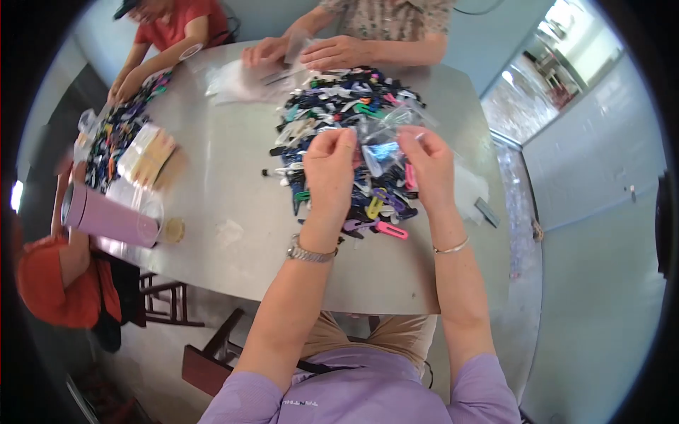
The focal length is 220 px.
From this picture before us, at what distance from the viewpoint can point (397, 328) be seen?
502mm

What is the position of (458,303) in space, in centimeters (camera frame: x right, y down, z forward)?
(16.8, 11.8, 26.8)

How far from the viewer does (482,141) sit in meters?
0.423

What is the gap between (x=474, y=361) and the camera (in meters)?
0.196

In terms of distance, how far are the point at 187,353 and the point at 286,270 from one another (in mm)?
645

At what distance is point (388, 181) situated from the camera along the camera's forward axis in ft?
1.202

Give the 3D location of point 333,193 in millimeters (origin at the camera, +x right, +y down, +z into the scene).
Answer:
(-10, -34, 245)

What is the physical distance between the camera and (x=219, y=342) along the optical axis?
1.830ft

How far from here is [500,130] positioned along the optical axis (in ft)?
5.507

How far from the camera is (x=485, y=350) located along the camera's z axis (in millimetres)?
218

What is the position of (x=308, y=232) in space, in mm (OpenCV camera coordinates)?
(-41, 11, 255)

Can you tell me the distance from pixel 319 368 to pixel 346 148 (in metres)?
0.401

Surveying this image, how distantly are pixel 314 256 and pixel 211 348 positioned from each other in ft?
2.087

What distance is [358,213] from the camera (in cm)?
33.8

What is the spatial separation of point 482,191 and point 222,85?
2.128 feet

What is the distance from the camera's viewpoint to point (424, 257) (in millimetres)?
400
